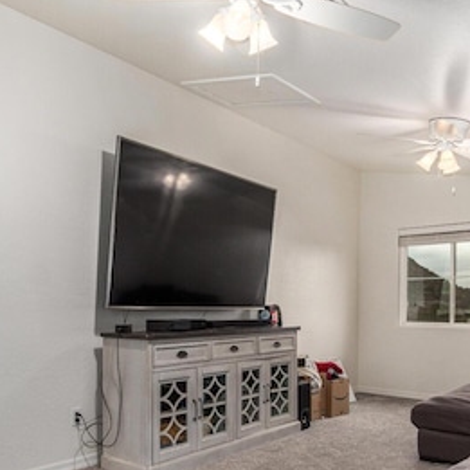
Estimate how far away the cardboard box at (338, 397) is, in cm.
548.8
